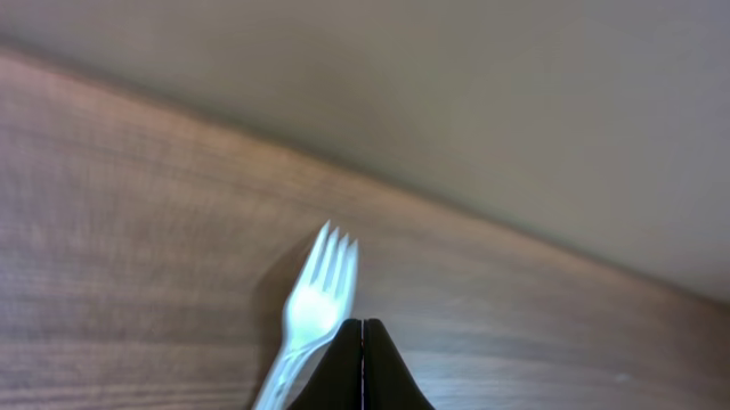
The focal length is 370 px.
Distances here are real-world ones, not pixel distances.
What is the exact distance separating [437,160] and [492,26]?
0.290ft

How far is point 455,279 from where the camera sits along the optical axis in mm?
236

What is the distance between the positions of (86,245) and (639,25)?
22.3cm

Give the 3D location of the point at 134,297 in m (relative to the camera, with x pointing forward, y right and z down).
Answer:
(0.133, -0.084, 0.033)

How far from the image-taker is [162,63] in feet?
0.493

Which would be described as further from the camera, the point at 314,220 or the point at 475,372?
the point at 475,372

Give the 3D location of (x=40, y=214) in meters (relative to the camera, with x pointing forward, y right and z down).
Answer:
(0.127, -0.113, 0.003)

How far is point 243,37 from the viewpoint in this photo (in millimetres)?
141

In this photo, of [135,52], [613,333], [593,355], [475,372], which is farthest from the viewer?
[613,333]

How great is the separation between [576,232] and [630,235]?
0.053 metres

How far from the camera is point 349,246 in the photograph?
0.645 feet

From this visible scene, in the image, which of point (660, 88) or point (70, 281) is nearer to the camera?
point (70, 281)

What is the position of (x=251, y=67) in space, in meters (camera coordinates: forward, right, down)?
(0.154, -0.048, -0.058)

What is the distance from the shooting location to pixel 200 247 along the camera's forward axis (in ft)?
0.502

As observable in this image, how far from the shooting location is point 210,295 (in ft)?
0.487

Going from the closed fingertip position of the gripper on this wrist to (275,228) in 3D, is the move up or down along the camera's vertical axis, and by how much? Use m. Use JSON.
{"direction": "up", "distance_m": 0.023}

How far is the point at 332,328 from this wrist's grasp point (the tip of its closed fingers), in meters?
0.080

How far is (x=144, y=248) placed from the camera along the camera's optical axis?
0.141m

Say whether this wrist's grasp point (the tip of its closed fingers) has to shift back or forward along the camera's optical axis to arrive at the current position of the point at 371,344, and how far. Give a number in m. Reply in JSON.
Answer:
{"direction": "back", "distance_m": 0.019}

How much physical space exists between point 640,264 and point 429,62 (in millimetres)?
385

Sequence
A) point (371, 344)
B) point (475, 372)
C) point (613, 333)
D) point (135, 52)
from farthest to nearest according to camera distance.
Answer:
point (613, 333)
point (475, 372)
point (135, 52)
point (371, 344)

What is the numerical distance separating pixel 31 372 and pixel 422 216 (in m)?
0.192

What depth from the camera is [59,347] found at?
0.117 m

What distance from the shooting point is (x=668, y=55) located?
0.154 m

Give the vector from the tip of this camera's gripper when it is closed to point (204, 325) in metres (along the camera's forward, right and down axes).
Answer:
(0.048, -0.062, 0.013)

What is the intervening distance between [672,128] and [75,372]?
283 mm

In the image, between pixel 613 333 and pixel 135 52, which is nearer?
pixel 135 52
